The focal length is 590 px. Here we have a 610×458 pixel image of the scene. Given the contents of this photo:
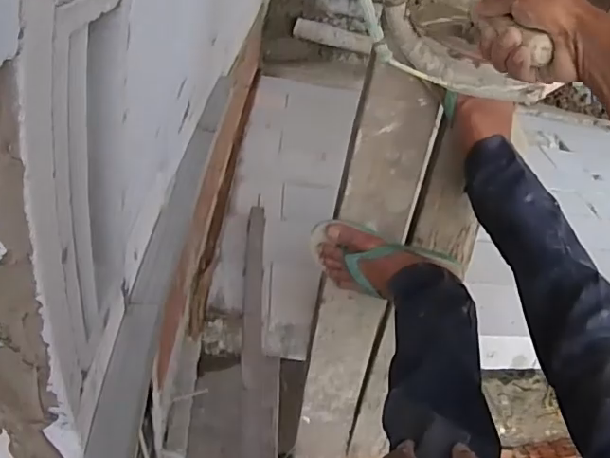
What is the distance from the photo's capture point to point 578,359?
561mm

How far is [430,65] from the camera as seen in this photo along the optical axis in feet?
1.969

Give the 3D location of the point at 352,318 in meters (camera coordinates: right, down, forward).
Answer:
(0.081, 0.158, 1.023)

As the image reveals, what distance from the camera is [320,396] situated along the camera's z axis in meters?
1.139

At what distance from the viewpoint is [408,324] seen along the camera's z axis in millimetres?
819

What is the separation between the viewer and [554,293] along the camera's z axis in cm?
62.5

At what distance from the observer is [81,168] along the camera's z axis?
1.328 ft

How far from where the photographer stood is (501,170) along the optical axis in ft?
2.410

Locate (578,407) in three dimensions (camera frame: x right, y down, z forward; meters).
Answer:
(0.281, 0.196, 0.552)

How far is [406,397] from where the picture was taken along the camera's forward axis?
69.3 cm

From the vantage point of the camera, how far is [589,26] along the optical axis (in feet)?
1.266
